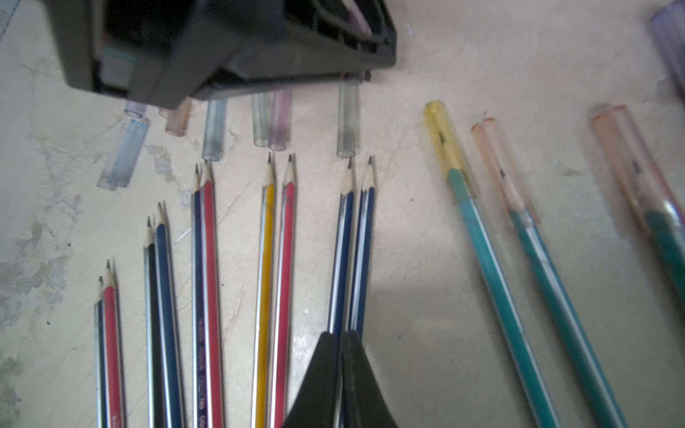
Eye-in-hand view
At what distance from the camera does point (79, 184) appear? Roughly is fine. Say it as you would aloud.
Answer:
Twenty centimetres.
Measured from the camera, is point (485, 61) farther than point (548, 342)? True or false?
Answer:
True.
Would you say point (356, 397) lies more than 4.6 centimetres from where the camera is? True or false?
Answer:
True.
